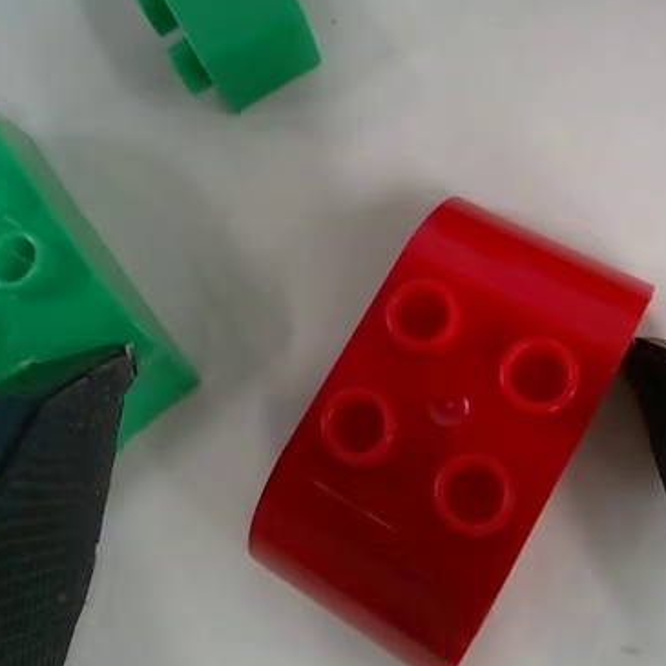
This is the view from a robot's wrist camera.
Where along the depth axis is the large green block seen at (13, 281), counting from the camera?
10.5 centimeters

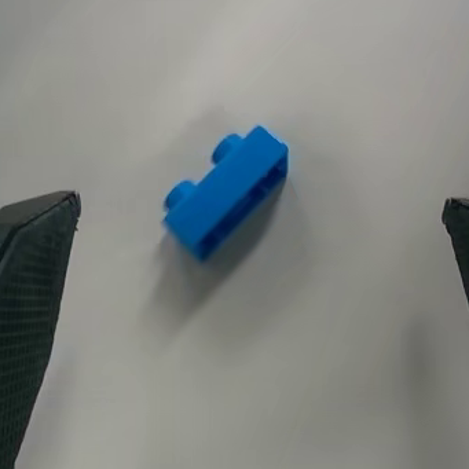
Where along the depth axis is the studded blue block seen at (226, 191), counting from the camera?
12.8 centimeters

